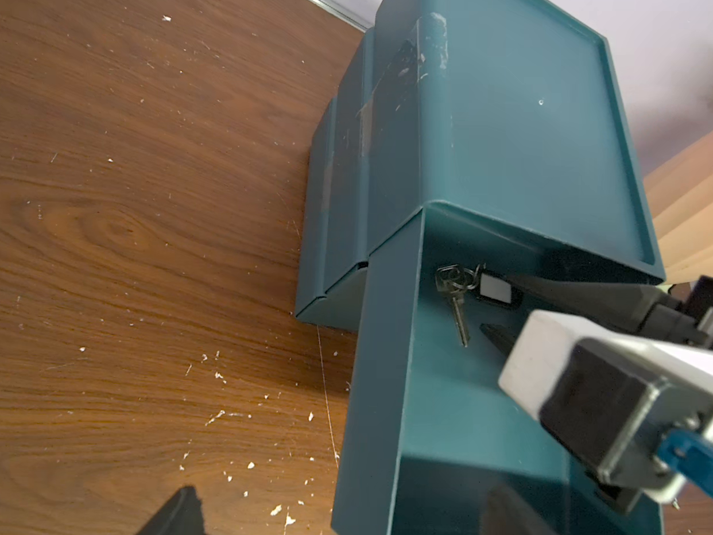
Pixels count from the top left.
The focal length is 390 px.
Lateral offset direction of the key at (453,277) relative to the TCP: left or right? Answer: right
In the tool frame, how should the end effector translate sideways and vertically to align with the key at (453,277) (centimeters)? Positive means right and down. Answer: 7.6, 3.2
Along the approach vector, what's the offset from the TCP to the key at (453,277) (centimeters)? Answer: 17.0
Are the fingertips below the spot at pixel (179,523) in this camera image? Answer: no
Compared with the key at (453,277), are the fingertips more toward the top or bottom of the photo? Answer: bottom
